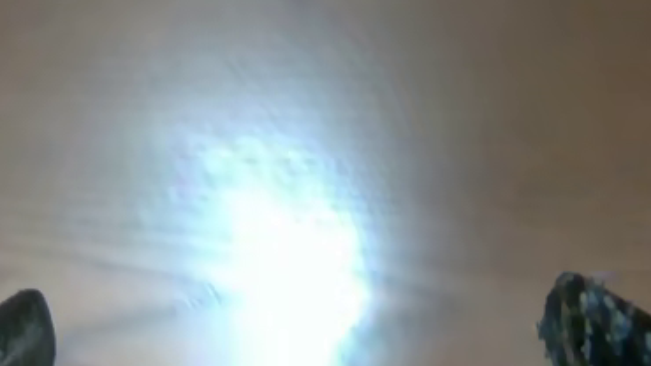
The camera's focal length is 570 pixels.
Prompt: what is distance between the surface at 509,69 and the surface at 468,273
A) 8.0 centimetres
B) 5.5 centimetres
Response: A)

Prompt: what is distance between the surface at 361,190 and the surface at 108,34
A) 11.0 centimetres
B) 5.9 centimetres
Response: A)

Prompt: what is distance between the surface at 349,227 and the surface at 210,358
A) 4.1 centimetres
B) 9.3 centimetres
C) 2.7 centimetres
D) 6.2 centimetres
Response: B)

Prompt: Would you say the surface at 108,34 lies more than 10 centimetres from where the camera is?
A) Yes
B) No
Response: A)

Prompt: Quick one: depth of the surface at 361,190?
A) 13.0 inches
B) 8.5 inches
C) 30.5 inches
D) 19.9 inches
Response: B)

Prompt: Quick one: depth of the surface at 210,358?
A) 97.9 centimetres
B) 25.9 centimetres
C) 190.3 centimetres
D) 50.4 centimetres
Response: B)

